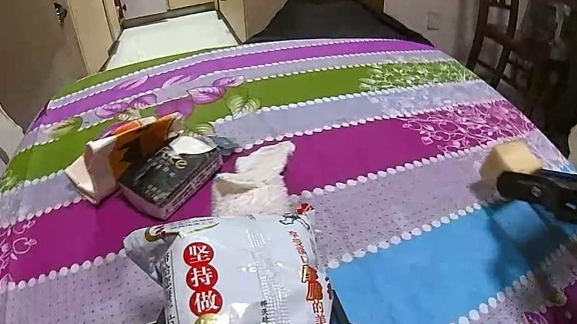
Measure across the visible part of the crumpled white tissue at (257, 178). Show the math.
True span ≈ 3.9 cm
Edge pixels: (214, 181), (283, 177)
Span in the image = √((283 - 214)² + (181 - 177)²) = 69 px
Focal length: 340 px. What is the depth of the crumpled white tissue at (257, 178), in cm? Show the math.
Distance = focal length · true span / span in the image = 340 · 3.9 / 69 = 19.2 cm
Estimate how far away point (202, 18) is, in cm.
241.2
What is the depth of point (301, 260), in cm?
9.8
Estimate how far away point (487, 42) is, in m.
1.264
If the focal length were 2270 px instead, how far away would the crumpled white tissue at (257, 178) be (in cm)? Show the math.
Distance = focal length · true span / span in the image = 2270 · 3.9 / 69 = 128.3 cm
